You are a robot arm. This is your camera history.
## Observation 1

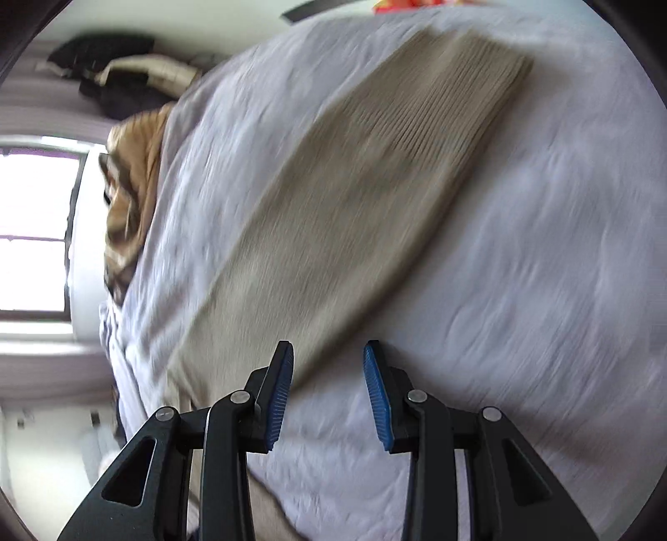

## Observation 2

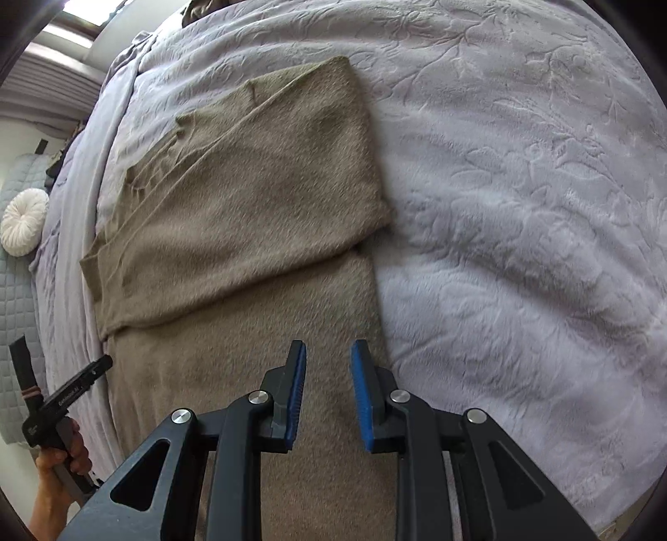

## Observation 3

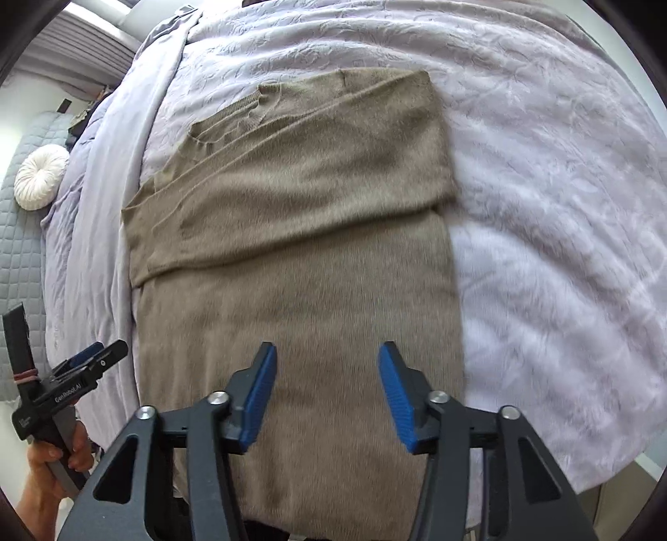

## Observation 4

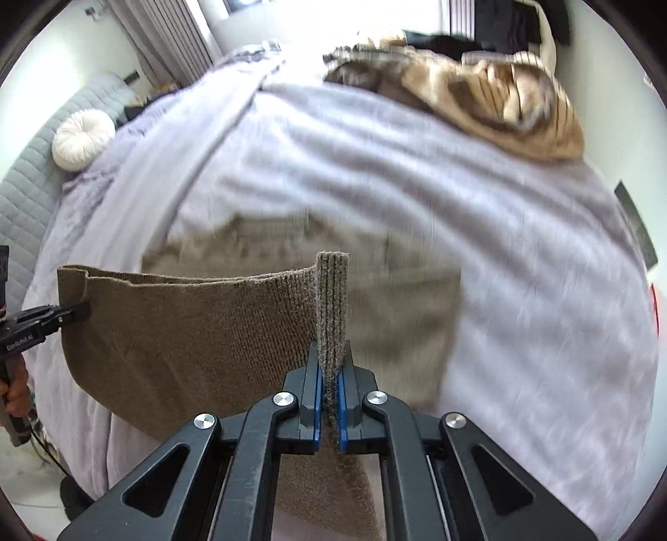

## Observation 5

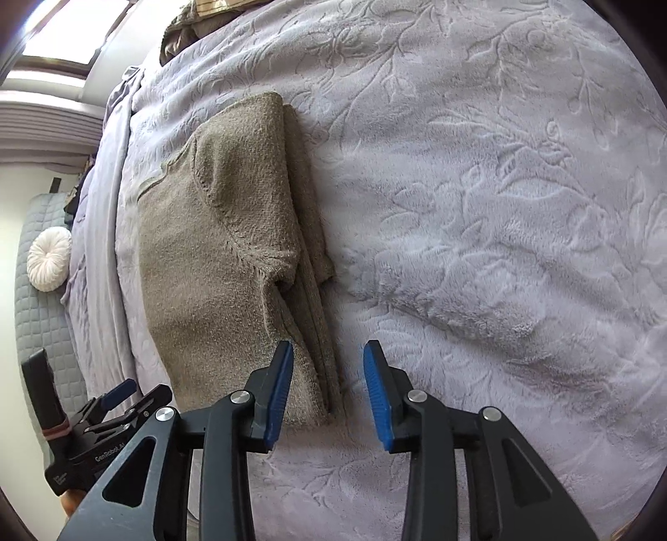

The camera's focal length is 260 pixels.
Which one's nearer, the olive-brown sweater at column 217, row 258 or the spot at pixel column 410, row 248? Comparing how far the olive-brown sweater at column 217, row 258 and the spot at pixel column 410, row 248 are from the camera, the nearer is the spot at pixel column 410, row 248.
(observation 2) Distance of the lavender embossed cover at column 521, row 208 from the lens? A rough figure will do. The lavender embossed cover at column 521, row 208 has a depth from the camera of 103 millimeters.
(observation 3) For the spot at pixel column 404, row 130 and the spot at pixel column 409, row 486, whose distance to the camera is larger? From the camera's viewpoint, the farther of the spot at pixel column 404, row 130 and the spot at pixel column 409, row 486 is the spot at pixel column 404, row 130.
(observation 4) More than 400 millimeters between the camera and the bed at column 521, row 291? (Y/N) N
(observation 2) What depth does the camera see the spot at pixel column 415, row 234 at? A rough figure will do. The range from the camera to the spot at pixel column 415, row 234 is 135 millimeters.
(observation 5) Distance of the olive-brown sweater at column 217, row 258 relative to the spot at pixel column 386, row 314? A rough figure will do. Measured point to point, the spot at pixel column 386, row 314 and the olive-brown sweater at column 217, row 258 are 124 millimeters apart.
